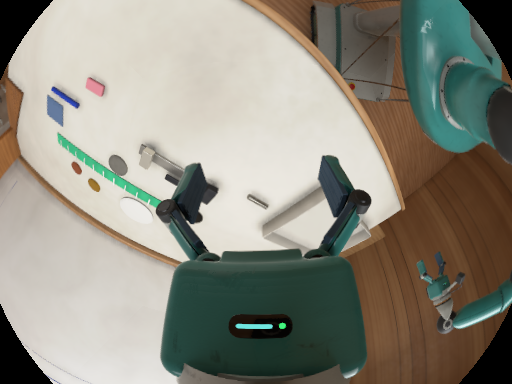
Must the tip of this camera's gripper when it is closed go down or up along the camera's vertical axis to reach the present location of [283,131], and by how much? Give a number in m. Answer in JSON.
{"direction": "up", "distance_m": 0.105}

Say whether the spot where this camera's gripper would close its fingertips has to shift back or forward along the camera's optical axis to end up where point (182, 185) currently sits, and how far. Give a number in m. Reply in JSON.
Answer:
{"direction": "back", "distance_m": 0.026}

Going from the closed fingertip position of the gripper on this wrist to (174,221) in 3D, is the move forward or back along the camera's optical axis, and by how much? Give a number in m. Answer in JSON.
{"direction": "back", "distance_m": 0.047}

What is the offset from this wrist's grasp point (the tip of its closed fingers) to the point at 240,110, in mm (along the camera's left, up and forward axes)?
(34, 137, 158)

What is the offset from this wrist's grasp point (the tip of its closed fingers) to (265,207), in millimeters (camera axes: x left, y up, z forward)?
(-22, -61, 330)

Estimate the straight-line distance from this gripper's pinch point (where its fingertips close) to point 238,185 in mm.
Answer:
298

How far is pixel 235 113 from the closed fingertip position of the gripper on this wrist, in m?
0.214

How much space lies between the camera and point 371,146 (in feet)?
1.091

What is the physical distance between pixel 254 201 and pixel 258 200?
12 millimetres

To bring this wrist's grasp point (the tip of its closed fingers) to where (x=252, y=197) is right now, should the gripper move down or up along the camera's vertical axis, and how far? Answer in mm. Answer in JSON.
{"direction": "down", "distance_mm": 33}

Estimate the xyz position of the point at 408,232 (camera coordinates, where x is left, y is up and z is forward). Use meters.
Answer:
(-1.772, -0.470, 1.344)

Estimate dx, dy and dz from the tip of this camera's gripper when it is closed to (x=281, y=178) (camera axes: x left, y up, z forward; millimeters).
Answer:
(-59, 15, 276)

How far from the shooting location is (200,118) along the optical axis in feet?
0.992

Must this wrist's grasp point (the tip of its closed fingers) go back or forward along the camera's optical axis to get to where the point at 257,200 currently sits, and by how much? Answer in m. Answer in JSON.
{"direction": "forward", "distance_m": 0.315}

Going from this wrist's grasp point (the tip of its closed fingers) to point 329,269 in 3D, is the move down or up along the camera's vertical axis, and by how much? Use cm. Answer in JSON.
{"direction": "down", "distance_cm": 4.5}

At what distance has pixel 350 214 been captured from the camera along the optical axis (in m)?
0.081

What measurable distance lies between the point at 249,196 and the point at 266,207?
0.061m

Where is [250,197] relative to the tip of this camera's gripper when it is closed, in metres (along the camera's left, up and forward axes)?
(0.019, -0.033, 0.304)

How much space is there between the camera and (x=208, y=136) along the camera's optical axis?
1.088 ft
